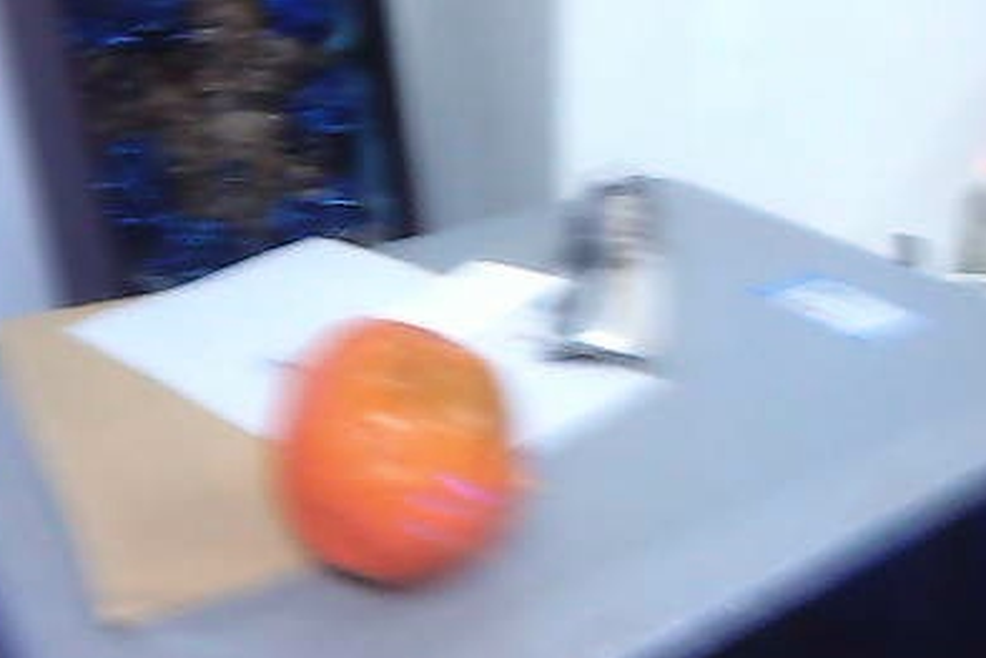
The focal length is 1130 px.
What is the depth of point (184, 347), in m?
0.483
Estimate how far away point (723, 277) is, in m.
0.575
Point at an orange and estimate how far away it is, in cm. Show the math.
Location: (395, 450)
Edges: (357, 575), (438, 332)
Size in pixels = √((438 - 357)² + (575 - 332)²) = 256 px
Actual size ≈ 7.3 cm
Depth = focal length · actual size / size in pixels = 1130 · 7.3 / 256 = 32.2 cm
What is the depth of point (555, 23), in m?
0.772
